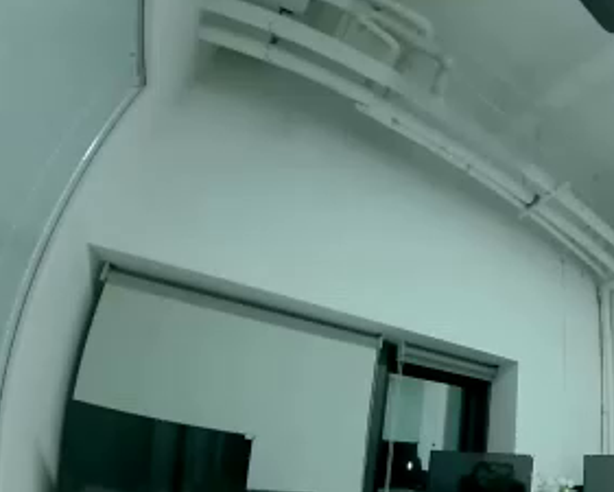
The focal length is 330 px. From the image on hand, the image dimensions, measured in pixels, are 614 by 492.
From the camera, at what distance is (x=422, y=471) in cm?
150.7

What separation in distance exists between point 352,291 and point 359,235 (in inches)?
12.82

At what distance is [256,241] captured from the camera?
1640 millimetres

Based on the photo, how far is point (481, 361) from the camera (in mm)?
1781

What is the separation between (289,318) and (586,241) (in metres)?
2.238

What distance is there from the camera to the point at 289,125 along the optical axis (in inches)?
79.41

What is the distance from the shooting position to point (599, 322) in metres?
2.059

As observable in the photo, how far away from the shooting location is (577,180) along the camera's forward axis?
235.9 centimetres

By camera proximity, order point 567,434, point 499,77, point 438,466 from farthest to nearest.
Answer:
1. point 499,77
2. point 567,434
3. point 438,466

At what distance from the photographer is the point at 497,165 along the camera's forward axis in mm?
1979

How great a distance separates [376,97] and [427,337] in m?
1.320

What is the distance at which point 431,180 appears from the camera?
6.956 feet

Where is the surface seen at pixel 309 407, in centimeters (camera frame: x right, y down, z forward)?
(-2.9, 73.7, 147.3)

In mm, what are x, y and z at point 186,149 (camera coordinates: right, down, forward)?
(-597, -479, 1791)

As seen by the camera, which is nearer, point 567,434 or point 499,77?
point 567,434

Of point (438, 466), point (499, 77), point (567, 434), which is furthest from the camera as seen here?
point (499, 77)

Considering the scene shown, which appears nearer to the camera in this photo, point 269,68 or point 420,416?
point 420,416

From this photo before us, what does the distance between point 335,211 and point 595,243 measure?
80.40 inches

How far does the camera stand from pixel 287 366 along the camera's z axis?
1.548m

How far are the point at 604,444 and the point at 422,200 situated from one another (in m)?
2.390

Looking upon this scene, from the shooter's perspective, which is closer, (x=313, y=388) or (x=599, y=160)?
(x=313, y=388)

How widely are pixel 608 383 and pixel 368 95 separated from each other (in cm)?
278.8

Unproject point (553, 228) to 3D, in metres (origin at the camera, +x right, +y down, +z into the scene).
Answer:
(1.757, -0.248, 2.049)
